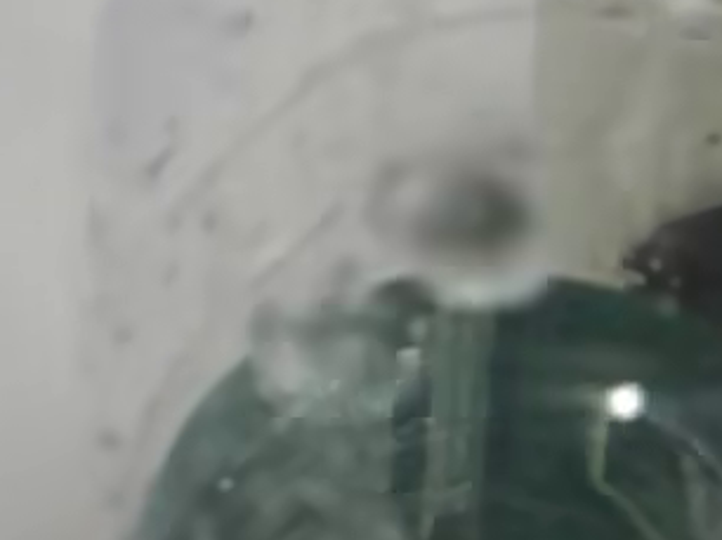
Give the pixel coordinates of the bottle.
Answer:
(520,444)

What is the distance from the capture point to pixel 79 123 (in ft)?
0.97

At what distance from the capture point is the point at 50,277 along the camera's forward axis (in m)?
0.25

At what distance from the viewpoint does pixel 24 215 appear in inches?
10.43

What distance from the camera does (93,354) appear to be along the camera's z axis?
0.23 meters

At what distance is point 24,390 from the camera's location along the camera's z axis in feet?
0.72

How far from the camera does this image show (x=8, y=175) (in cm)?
27.8
